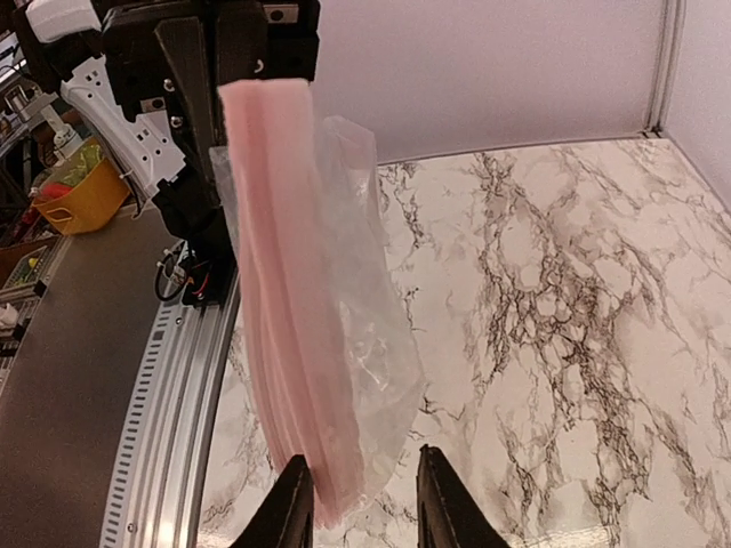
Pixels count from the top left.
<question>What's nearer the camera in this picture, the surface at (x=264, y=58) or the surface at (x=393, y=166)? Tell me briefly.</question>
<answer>I'd say the surface at (x=264, y=58).</answer>
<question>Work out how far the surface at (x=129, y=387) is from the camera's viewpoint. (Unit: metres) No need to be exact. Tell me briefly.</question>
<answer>I'd say 0.44 metres.</answer>
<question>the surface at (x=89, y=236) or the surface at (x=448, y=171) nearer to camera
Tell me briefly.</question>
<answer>The surface at (x=448, y=171), by the look of it.</answer>
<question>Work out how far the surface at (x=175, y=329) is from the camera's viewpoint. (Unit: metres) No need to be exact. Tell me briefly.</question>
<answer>Its depth is about 0.49 metres.</answer>
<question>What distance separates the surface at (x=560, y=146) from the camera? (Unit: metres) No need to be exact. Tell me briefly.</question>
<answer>The camera is 0.55 metres from the surface at (x=560, y=146).</answer>
